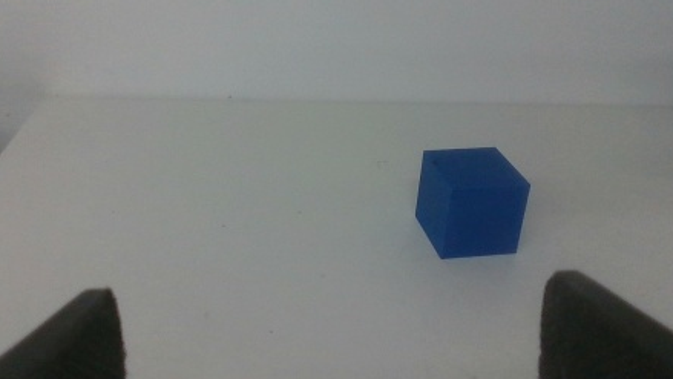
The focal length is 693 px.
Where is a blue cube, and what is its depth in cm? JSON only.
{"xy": [473, 201], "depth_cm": 42.2}
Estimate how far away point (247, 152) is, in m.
0.574
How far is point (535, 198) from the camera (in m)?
0.521
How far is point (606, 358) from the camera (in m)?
0.096
